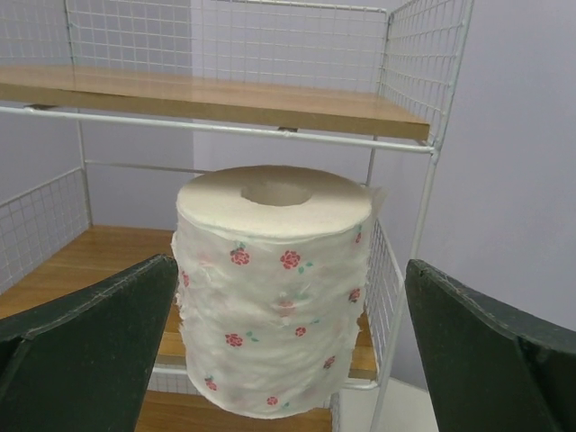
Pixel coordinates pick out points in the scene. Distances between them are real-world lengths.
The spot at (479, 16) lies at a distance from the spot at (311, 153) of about 27.2cm.
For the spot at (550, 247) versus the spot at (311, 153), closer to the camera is the spot at (550, 247).
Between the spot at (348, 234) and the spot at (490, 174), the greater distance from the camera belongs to the spot at (490, 174).
